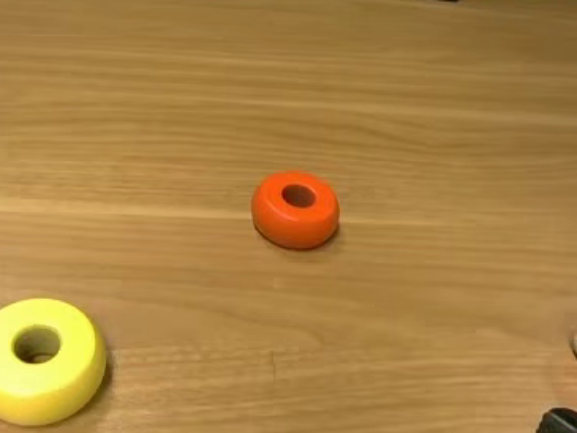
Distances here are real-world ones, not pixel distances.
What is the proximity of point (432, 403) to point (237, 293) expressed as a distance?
93mm

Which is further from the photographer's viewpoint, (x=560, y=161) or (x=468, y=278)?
(x=560, y=161)

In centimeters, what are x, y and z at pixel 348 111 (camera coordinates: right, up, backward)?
(3.8, 6.8, -41.1)

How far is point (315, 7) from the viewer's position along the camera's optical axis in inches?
20.64

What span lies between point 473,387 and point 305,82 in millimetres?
239

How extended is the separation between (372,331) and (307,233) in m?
0.054

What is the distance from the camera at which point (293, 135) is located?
0.378 m

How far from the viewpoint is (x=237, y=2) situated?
50.2 centimetres

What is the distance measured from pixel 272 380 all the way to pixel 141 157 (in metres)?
0.151

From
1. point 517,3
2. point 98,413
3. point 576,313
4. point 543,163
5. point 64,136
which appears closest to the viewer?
point 98,413

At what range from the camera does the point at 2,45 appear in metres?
0.389

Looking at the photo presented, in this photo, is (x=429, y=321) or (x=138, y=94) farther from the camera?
(x=138, y=94)

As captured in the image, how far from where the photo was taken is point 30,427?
210 millimetres

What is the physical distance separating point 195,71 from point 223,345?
8.62 inches

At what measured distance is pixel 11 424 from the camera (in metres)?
0.209

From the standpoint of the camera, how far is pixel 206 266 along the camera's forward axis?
285 millimetres

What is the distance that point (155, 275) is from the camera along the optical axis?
274 millimetres

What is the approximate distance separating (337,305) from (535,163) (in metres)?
0.197

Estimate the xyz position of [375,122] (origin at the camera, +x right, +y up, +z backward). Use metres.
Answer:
(0.055, 0.060, -0.407)

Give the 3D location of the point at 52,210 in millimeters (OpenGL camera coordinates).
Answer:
(-114, 3, -290)

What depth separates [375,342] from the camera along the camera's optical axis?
273 millimetres

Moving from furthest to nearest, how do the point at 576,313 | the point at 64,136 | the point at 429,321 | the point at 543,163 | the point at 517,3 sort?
the point at 517,3, the point at 543,163, the point at 64,136, the point at 576,313, the point at 429,321

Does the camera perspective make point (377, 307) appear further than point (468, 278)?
No
